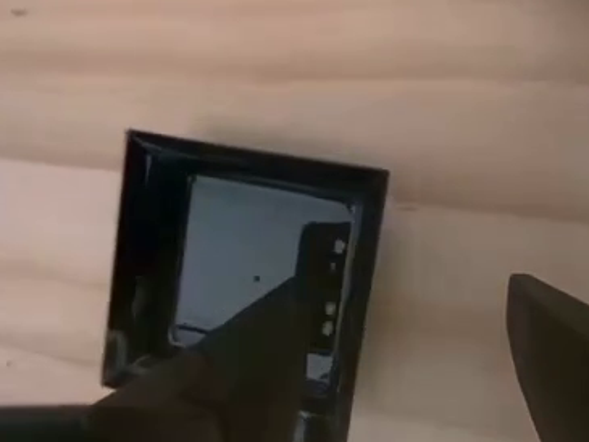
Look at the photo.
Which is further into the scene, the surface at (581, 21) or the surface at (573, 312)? the surface at (581, 21)
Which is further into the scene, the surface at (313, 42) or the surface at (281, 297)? the surface at (313, 42)
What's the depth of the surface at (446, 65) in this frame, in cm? 11.6 cm
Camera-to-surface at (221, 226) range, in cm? 13.5 cm
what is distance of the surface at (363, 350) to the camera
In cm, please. 13.0 cm
